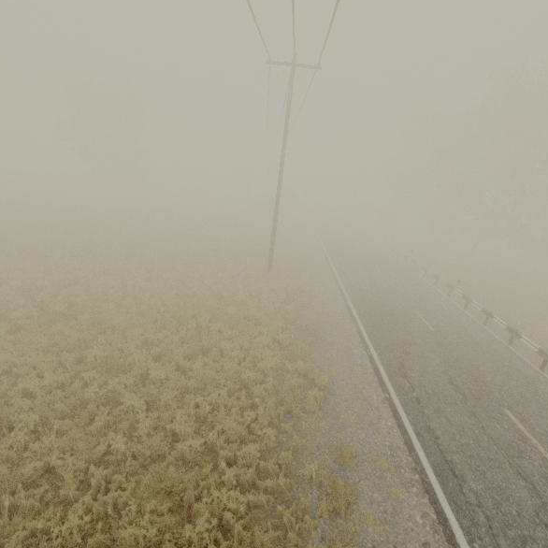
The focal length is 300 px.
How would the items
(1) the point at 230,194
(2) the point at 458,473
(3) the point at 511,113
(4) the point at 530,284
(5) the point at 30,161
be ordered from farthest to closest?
(5) the point at 30,161 → (1) the point at 230,194 → (3) the point at 511,113 → (4) the point at 530,284 → (2) the point at 458,473

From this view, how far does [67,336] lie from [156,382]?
13.9 ft

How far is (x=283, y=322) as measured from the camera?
44.1 ft

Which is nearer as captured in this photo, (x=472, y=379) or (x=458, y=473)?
(x=458, y=473)

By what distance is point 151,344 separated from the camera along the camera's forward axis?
1122 cm

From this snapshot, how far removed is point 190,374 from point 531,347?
47.7 ft

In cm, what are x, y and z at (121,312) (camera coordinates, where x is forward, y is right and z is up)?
(1227, -624, -160)

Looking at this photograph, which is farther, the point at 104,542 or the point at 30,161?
the point at 30,161

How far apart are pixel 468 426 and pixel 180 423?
27.1 ft

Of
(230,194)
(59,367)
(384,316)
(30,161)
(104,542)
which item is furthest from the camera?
(30,161)

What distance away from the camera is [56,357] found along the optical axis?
9919 mm

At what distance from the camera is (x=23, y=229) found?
71.3 feet

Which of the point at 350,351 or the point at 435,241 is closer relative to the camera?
the point at 350,351

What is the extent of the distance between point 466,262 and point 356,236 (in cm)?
1188

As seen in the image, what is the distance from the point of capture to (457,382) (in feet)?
35.3

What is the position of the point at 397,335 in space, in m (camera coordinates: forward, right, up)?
(13.65, 5.71, -2.83)

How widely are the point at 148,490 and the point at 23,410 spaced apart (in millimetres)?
3778

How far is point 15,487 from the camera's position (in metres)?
5.95
